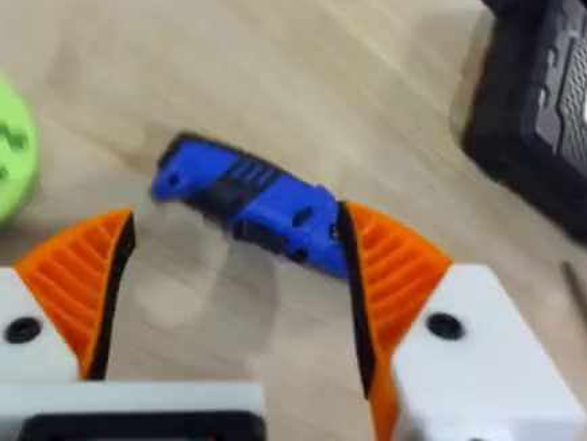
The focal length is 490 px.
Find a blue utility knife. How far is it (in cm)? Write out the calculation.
Pixel: (249, 207)
Endpoints: (245, 239), (275, 166)
Span in pixels = sqrt((275 - 245)^2 + (239 - 166)^2) = 79 px
Physical span: about 4.8 cm
Depth = focal length * physical span / span in pixels = 490 * 4.8 / 79 = 29.8 cm
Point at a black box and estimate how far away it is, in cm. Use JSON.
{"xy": [567, 103], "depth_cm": 40.4}
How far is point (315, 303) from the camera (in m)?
0.344
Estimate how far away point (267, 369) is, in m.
0.321
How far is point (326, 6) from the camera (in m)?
0.375
